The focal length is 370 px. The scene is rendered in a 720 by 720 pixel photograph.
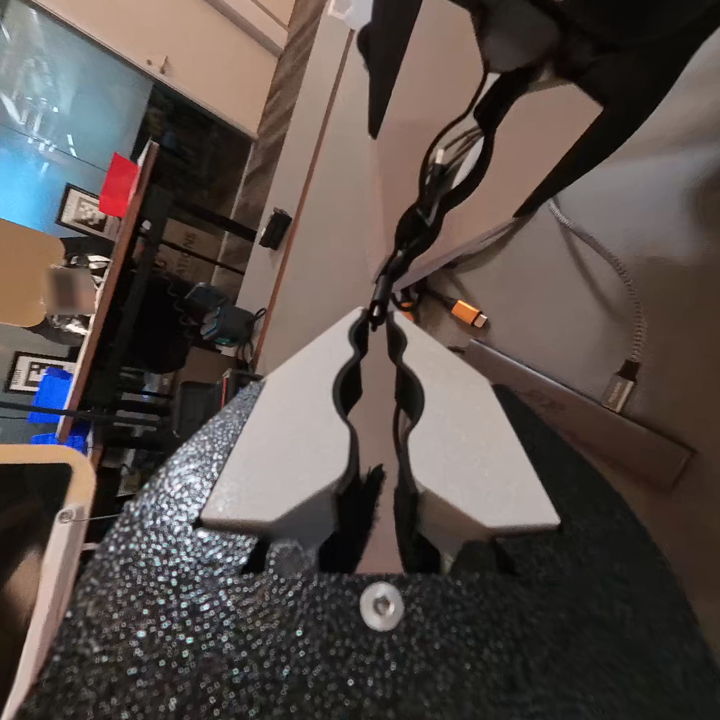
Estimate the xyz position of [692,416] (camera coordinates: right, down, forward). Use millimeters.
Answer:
(140, 23, 147)

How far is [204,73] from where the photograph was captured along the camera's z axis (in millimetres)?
3494

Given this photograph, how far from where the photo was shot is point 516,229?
23.6 cm

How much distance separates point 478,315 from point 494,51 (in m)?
0.149

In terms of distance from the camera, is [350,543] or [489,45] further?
[350,543]

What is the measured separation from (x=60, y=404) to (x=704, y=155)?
7.013 feet

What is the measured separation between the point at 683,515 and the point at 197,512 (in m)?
0.180

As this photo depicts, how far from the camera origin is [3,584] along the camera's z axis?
1.139ft

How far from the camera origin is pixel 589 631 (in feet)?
0.154

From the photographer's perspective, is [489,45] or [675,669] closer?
[675,669]

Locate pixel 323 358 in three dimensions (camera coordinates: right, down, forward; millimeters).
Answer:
(-10, -1, 106)

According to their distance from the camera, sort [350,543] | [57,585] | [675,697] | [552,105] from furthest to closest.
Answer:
[57,585]
[350,543]
[552,105]
[675,697]

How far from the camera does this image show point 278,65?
3.793 metres

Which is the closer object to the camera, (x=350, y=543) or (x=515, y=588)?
(x=515, y=588)

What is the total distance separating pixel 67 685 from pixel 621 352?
0.691 ft

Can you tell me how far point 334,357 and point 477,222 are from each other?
81 millimetres

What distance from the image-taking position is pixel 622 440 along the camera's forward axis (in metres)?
0.162

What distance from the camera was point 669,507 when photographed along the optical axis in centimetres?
14.7

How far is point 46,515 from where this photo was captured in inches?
14.99

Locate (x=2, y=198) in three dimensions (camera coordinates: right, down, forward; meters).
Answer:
(-2.700, -1.239, 2.922)

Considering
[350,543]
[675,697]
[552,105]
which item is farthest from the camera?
[350,543]

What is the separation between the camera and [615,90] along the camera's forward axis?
10.5cm

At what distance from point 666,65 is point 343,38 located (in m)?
0.639
